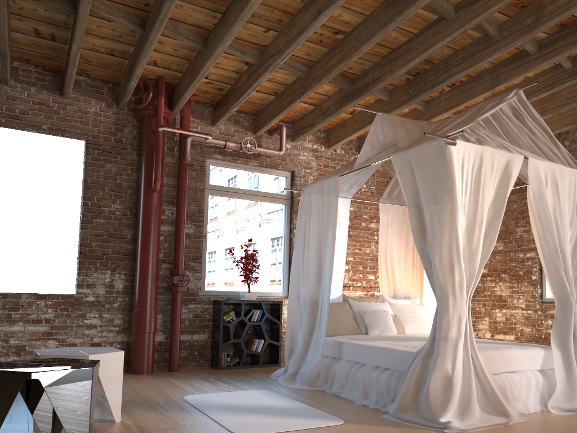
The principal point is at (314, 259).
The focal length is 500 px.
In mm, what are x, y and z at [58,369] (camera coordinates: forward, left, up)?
(2595, 1328, -574)

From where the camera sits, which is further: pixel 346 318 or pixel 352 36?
pixel 346 318

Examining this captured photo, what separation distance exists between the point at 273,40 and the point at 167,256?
2.79 m

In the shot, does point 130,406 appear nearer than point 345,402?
Yes

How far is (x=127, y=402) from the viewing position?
4.09 m

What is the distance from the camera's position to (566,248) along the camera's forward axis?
170 inches

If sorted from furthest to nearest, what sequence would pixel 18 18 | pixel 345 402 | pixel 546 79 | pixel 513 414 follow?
pixel 546 79, pixel 18 18, pixel 345 402, pixel 513 414

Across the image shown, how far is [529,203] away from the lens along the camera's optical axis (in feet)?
16.6

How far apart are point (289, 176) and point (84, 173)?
2.68m

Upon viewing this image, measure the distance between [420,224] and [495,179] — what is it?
69 cm

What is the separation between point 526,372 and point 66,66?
5343 mm

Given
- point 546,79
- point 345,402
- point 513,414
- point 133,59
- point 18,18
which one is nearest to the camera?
point 513,414

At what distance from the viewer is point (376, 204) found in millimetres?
7755

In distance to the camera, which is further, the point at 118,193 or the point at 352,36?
the point at 118,193

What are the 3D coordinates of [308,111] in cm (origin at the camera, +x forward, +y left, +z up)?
(670, 7, 199)

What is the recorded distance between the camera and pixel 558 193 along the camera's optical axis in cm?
432

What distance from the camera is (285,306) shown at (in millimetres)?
6861

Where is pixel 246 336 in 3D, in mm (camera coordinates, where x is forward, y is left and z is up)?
(6548, 875, -1018)

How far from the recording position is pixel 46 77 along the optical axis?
5.52m

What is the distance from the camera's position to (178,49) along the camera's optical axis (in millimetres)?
5159

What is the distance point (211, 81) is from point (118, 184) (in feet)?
5.36

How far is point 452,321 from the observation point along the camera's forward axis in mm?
3628

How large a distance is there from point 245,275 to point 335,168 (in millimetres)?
2238
